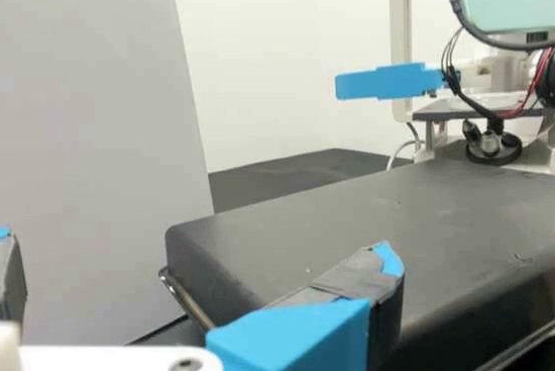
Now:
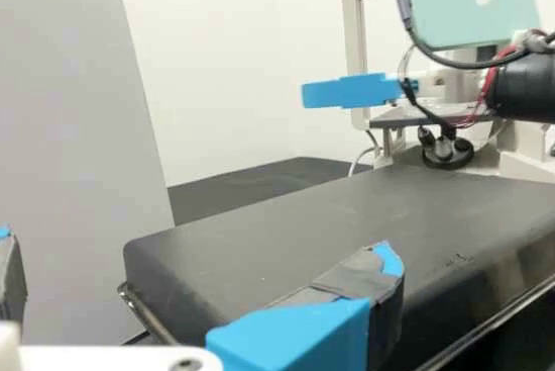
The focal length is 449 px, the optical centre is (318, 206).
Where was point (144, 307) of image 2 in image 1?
[185, 293]
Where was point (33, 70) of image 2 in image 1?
[85, 53]
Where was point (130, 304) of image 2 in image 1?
[171, 289]
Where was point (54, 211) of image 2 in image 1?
[101, 194]
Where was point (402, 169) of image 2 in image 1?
[444, 164]
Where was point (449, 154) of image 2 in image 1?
[495, 149]
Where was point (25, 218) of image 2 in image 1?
[73, 200]
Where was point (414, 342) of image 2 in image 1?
[465, 345]
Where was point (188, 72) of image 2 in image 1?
[228, 61]
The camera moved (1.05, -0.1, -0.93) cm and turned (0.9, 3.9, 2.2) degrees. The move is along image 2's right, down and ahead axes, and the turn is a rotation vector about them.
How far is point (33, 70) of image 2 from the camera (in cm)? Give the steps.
Same point in image 1: (85, 53)
Lens distortion: too large to triangulate
Estimated depth ≈ 38.0 cm
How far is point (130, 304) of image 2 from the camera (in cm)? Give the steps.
Same point in image 1: (171, 289)
Lens distortion: small
With the camera's turn undone = (171, 289) rotated by (-0.9, -3.9, -2.2) degrees = (139, 305)
Disparity in x = 139 − 130 = 9 px, too small to triangulate
Estimated depth ≈ 39.5 cm
